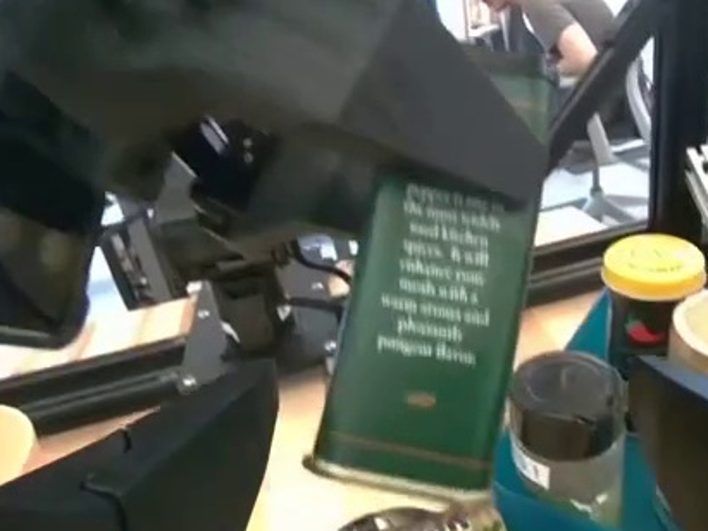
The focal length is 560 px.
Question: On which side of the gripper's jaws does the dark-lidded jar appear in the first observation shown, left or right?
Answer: right

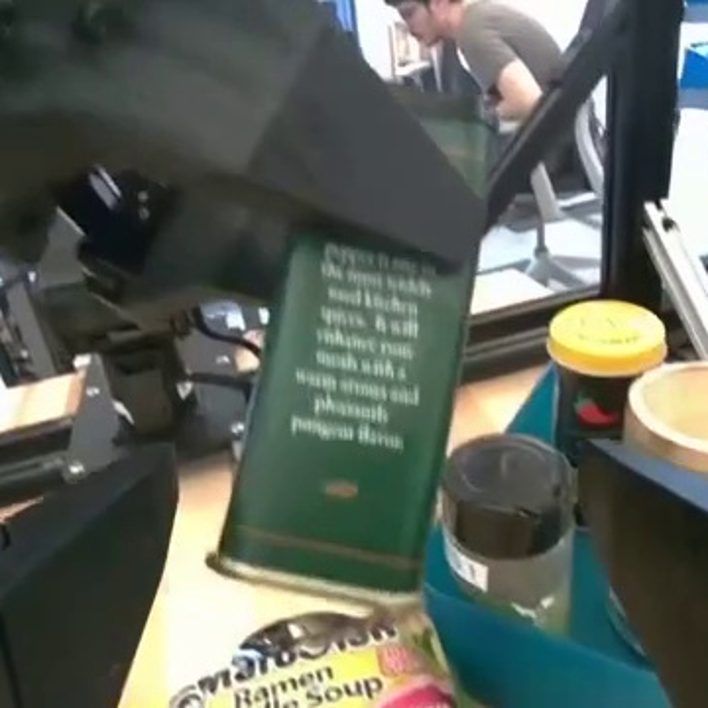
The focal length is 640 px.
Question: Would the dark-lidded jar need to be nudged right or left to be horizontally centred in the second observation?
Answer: left

